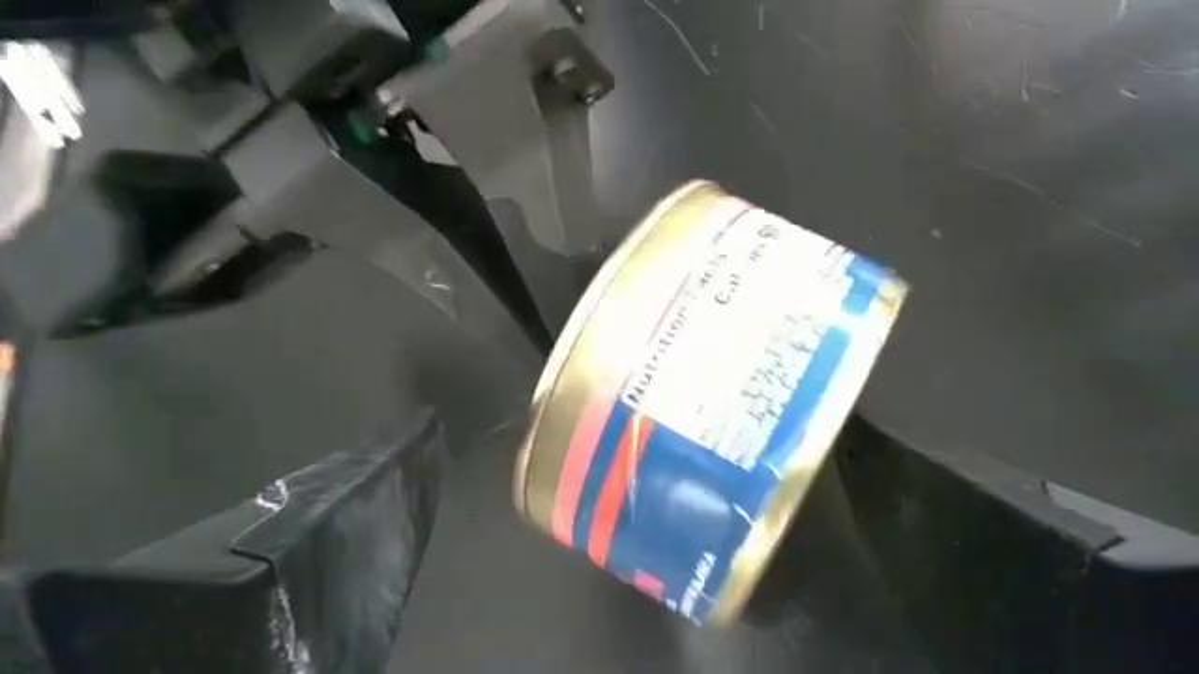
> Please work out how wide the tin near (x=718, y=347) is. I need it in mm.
~47 millimeters.
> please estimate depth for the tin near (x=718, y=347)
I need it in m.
~0.100 meters.
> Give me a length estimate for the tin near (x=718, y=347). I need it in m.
~0.073 meters.
